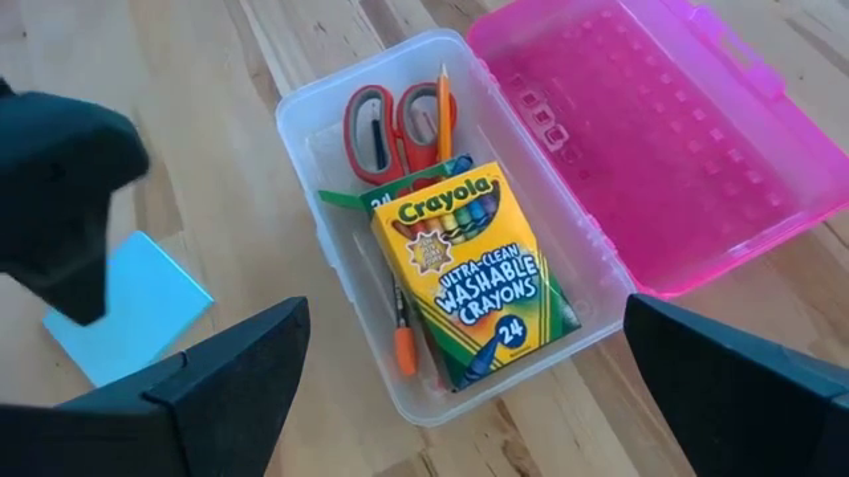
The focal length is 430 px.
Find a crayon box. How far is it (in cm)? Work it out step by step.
Location: (463, 270)
Endpoints: (429, 186), (516, 359)
Apparent span = sqrt((516 - 429)^2 + (359 - 186)^2) = 194 px
Physical span ≈ 9.4 cm
Distance = focal length * physical span / apparent span = 430 * 9.4 / 194 = 20.8 cm
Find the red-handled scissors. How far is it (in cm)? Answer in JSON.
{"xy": [391, 126], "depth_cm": 27.9}
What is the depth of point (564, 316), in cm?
21.1
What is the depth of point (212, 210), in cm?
29.3
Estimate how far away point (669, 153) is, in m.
0.278
